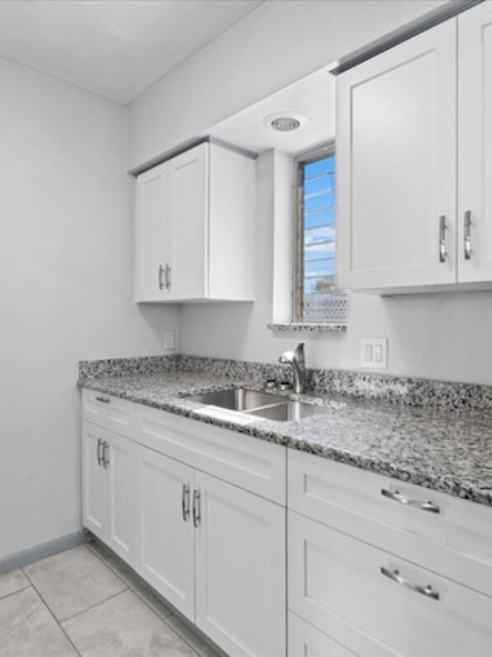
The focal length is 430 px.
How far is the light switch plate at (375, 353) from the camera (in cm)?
178.0
